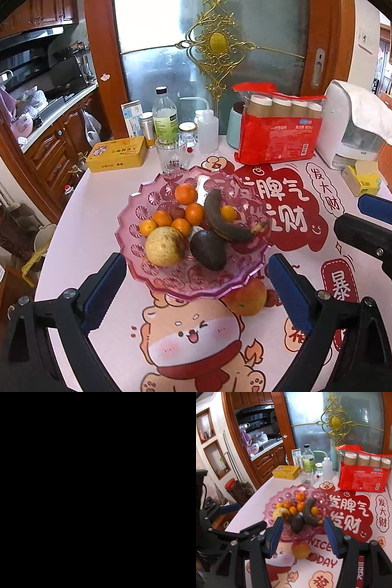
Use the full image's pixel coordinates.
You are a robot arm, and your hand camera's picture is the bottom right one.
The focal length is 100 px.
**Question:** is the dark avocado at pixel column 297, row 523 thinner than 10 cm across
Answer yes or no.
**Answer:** Yes.

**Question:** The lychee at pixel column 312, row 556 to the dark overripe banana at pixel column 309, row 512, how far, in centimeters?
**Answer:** 16.8 cm.

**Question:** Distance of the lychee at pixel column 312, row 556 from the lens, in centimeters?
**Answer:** 26.5 cm.

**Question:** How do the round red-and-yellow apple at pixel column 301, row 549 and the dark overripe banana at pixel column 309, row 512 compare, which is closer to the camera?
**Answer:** The round red-and-yellow apple.

